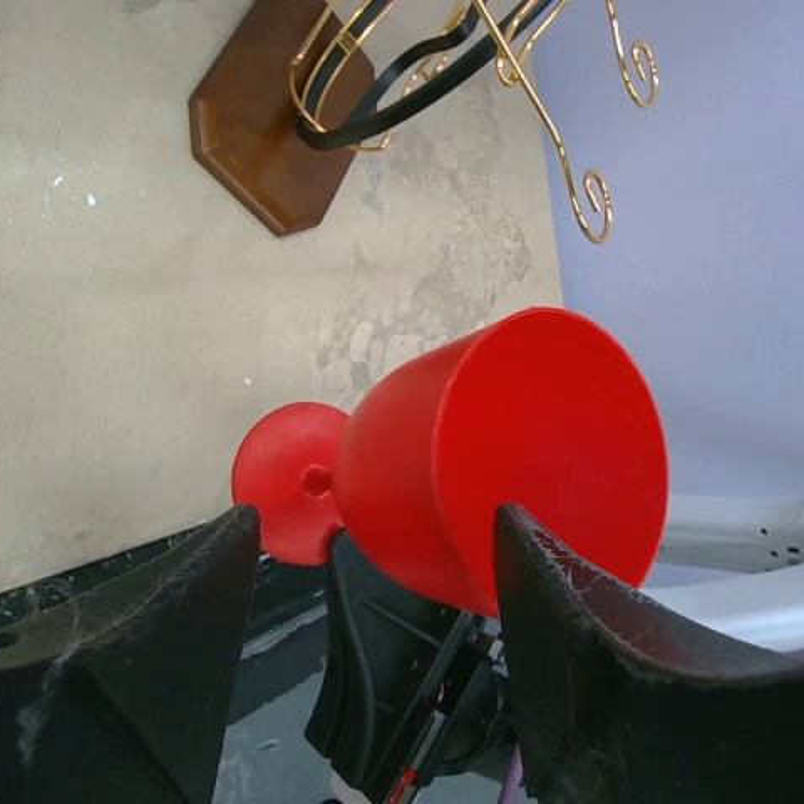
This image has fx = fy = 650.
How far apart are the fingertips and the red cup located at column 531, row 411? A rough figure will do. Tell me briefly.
81 mm away.
